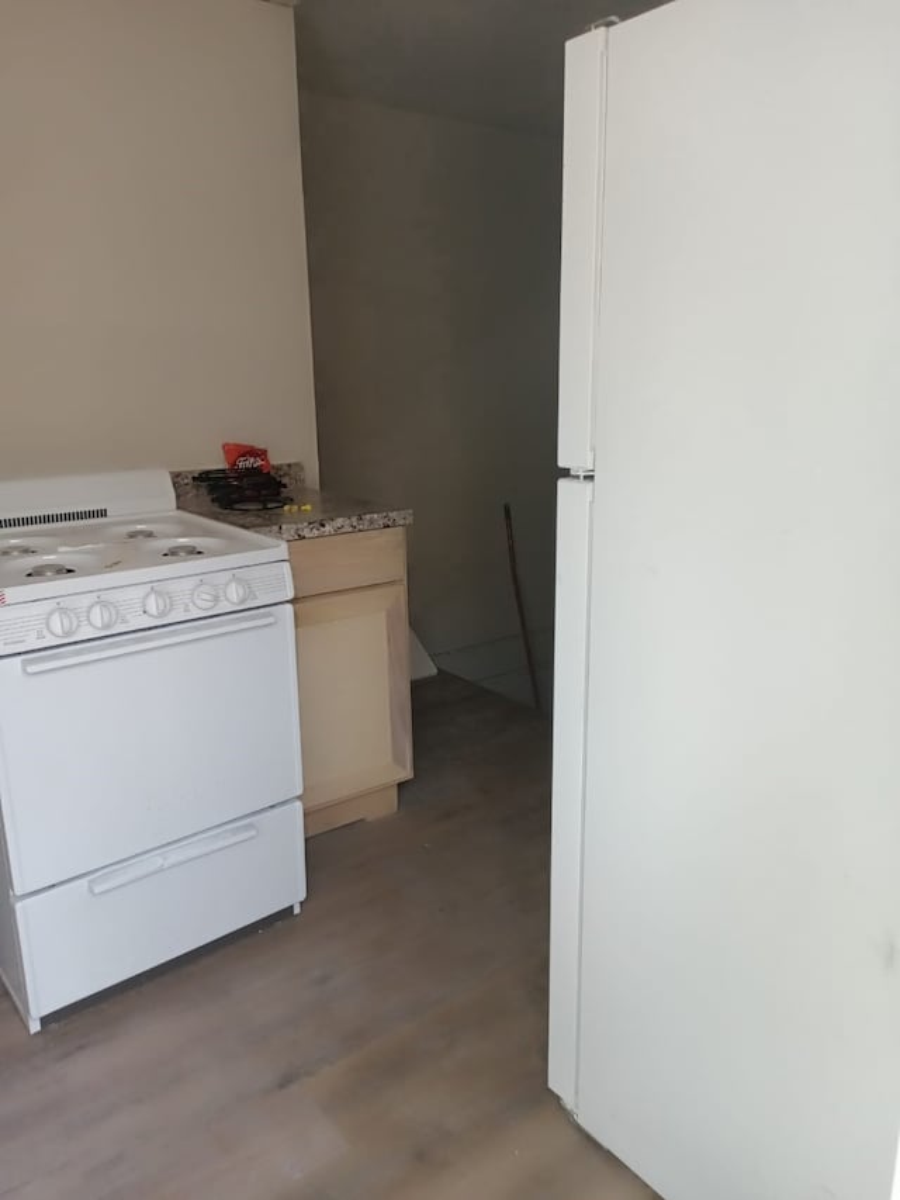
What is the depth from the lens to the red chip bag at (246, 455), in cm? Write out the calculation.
Opposite edges: (223, 456), (269, 458)
True size across the line of sight ≈ 13.4 cm
Apparent size = √((269 − 223)² + (458 − 456)²) = 46 px
Focal length ≈ 910 px
Depth = focal length × true size / apparent size = 910 × 13.4 / 46 = 265.1 cm
